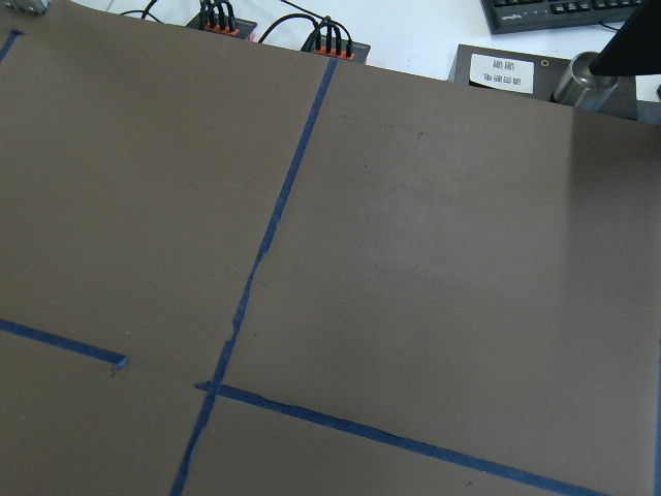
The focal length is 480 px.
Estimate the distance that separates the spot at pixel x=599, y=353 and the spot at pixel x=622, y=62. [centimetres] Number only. 30.7
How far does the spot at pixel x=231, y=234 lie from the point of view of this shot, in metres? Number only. 0.499
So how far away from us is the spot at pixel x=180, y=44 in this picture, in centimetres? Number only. 58.7
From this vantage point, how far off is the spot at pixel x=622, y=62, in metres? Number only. 0.506
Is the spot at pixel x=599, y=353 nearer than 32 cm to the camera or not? no
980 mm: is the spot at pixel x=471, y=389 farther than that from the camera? no
